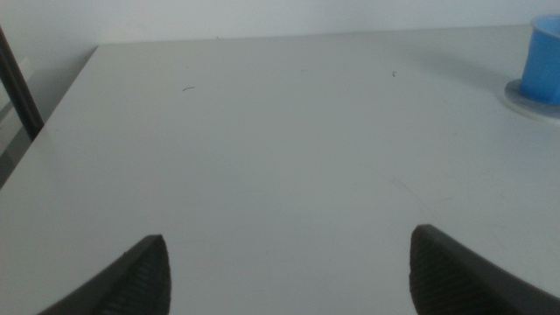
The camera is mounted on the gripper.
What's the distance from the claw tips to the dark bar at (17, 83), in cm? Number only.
43
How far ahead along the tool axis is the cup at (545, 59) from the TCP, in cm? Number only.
32
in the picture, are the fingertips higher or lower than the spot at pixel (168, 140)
lower
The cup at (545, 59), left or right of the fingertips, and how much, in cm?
right by 27
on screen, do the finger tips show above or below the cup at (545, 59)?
below
